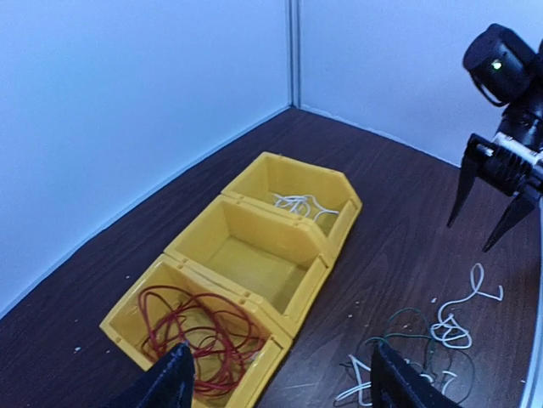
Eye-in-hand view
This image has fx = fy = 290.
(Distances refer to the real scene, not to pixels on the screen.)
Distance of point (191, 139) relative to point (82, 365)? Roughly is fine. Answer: Around 19 inches, point to point.
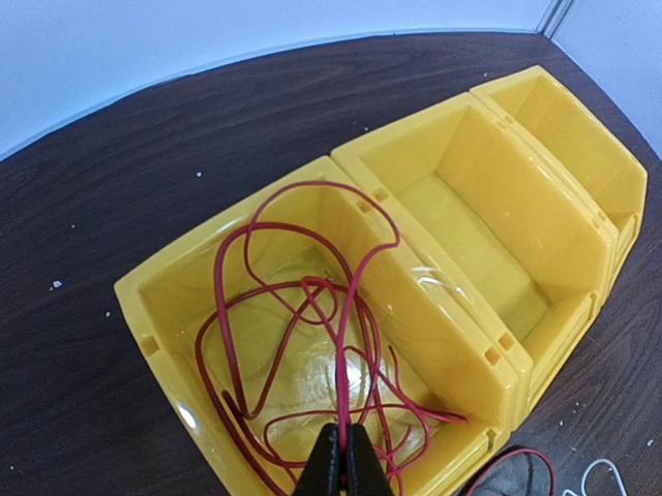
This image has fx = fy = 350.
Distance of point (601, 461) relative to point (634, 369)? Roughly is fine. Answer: Around 4 inches, point to point.
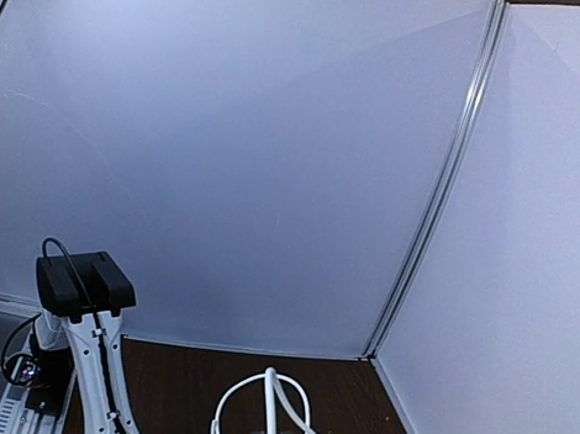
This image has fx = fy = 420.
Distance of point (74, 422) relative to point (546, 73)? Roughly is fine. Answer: Around 42 inches, point to point.
